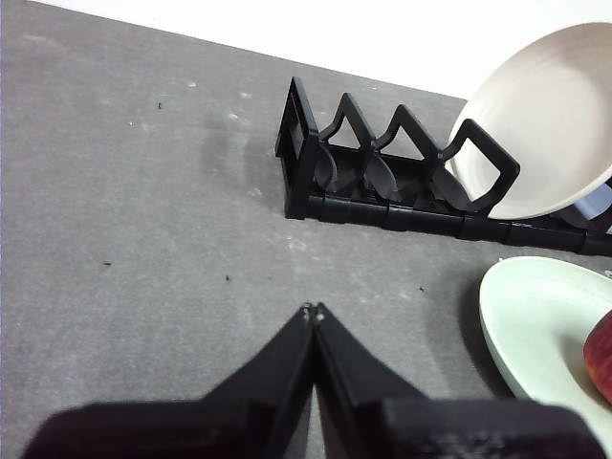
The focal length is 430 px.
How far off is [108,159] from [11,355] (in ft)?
0.626

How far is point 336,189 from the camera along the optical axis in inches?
14.60

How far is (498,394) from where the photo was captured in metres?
0.270

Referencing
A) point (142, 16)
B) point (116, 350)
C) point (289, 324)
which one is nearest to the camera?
point (289, 324)

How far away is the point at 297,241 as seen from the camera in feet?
1.116

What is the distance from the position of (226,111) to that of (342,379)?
0.450 metres

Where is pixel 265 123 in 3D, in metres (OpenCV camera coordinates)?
(-0.054, -0.121, 0.493)

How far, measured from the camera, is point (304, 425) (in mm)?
112

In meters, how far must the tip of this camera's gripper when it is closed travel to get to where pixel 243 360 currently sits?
0.125

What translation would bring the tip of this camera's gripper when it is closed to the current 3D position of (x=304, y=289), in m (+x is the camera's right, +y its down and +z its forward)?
(-0.006, 0.014, 0.167)

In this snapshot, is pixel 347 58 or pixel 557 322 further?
pixel 347 58

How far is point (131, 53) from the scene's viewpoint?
1.817 ft

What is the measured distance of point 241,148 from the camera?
0.433m

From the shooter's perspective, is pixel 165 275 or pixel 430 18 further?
pixel 430 18

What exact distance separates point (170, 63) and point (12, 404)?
0.470m

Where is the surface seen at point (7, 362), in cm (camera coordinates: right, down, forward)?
(-14.6, 6.4, 20.7)

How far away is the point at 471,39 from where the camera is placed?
75.4cm

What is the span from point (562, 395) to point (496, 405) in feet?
0.886

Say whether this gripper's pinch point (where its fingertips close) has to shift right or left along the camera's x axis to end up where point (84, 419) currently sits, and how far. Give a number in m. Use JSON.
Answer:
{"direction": "left", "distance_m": 0.029}

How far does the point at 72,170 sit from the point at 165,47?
0.343 meters

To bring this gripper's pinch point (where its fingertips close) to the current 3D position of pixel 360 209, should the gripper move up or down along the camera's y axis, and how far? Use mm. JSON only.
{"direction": "up", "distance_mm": 44}

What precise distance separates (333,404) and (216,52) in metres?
0.650

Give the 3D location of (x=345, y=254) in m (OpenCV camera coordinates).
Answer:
(0.026, 0.020, 0.343)

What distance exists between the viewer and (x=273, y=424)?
7.4cm

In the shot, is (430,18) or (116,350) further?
(430,18)

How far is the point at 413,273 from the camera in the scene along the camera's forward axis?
347 millimetres

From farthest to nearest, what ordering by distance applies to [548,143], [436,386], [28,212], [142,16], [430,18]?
[430,18], [142,16], [548,143], [28,212], [436,386]
